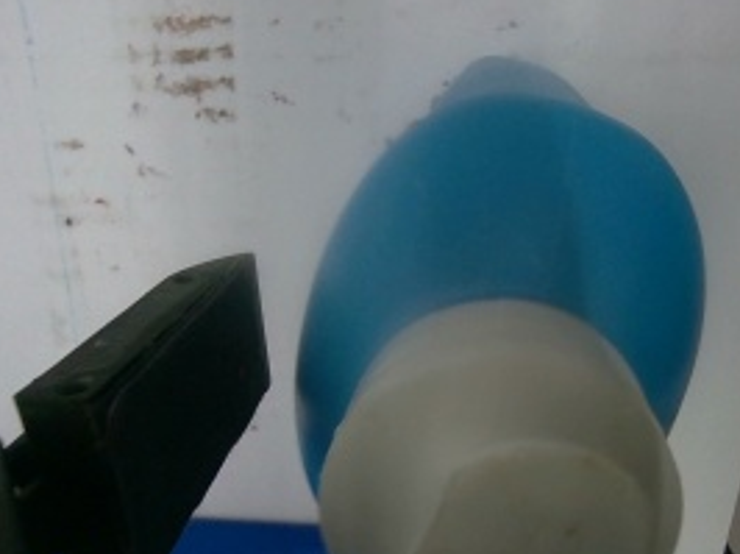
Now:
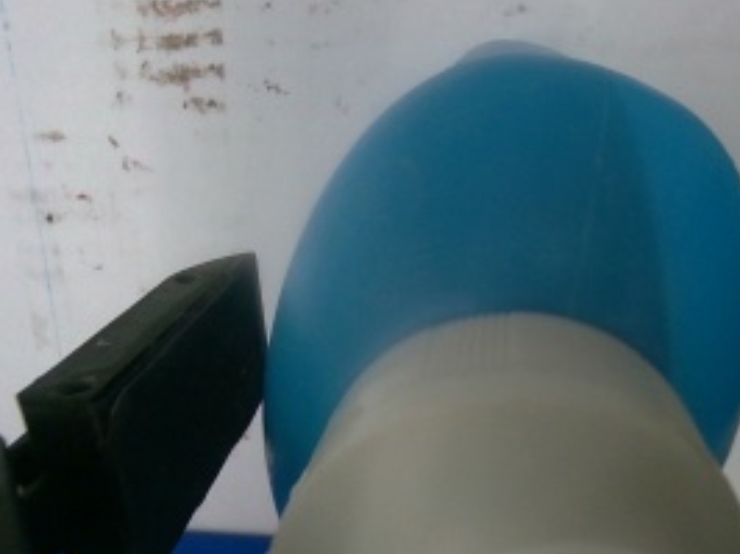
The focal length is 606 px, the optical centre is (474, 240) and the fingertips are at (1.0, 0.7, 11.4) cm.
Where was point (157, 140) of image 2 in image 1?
[170, 148]
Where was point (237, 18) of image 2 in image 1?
[247, 33]
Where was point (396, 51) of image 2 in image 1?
[395, 64]
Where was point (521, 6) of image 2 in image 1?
[512, 23]
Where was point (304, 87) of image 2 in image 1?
[310, 98]
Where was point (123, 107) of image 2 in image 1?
[139, 117]
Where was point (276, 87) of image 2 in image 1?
[283, 98]
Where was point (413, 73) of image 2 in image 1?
[411, 84]
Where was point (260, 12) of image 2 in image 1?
[268, 28]
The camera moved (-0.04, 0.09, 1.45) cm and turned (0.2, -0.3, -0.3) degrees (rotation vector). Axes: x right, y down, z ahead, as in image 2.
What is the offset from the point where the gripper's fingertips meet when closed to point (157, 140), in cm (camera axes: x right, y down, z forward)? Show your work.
In image 1: (170, 148)
Lens distortion: small
Without the rotation = (170, 148) rotated by (-0.2, 0.3, 0.3) degrees = (175, 149)
Parallax in x = 175 - 157 = 18 px
Pixels from centre = 175 - 474 = -299 px
Depth = (focal length * move right - pixels from centre * move ahead) / parallax = (606 * (-0.04) - (-299) * 1.45) / 18 = (-24.24 - (-433.55)) / 18 = 409.31 / 18 = 22.7 cm
Right of the camera = (x - centre x) * depth / focal length = (157 - 474) * 22.7 / 606 = -11.9 cm
Down from the camera = (y - centre y) * depth / focal length = (140 - 240) * 22.7 / 606 = -3.7 cm
From the fingertips = (right, down, depth) - fingertips = (-11.9, -3.7, 22.7) - (1.0, 0.7, 11.4) = (-12.9, -4.4, 11.3) cm
Between the fingers? no
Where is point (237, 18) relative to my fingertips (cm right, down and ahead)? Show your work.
In image 1: (247, 33)
Lens distortion: small
Without the rotation = (247, 33) rotated by (-0.2, 0.3, 0.3) degrees = (252, 35)
Parallax in y = 35 - 18 = 17 px
Pixels from centre = 35 - 240 = -205 px
Depth = (focal length * move down - pixels from centre * move ahead) / parallax = (606 * 0.09 - (-205) * 1.45) / 17 = (54.54 - (-297.25)) / 17 = 351.79 / 17 = 20.7 cm
Right of the camera = (x - centre x) * depth / focal length = (237 - 474) * 20.7 / 606 = -8.1 cm
Down from the camera = (y - centre y) * depth / focal length = (18 - 240) * 20.7 / 606 = -7.6 cm
From the fingertips = (right, down, depth) - fingertips = (-8.1, -7.6, 20.7) - (1.0, 0.7, 11.4) = (-9.1, -8.3, 9.3) cm
Between the fingers? no
